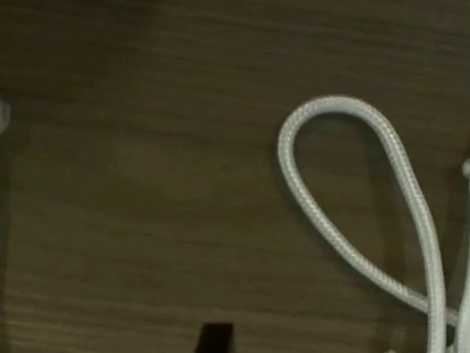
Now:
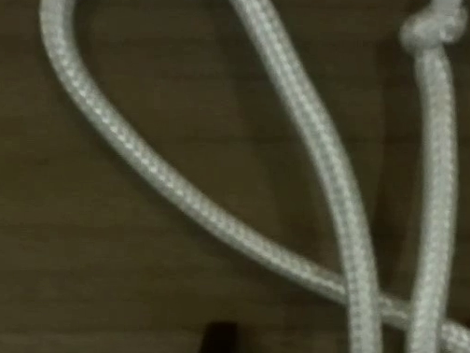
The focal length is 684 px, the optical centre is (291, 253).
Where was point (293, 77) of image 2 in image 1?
[409, 182]
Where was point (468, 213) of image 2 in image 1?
out of view
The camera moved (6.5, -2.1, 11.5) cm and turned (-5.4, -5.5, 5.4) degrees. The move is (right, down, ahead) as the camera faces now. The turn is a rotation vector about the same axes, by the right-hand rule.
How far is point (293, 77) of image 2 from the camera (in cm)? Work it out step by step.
Same point in image 1: (409, 182)
Lens distortion: small
With the camera's turn undone = (409, 182) rotated by (5.4, 5.5, -5.4) degrees = (470, 99)
Parallax in x = 470 − 293 = 177 px
Pixels from centre = 470 − 291 = 179 px
Depth = (focal length × move right − pixels from centre × move ahead) / parallax = (684 × 6.5 − 179 × 11.5) / 177 = (4446 − 2058.5) / 177 = 2387.5 / 177 = 13.5 cm
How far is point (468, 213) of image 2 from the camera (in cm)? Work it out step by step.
Same point in image 1: out of view, so can't triangulate
Depth by eye ≈ 15.1 cm
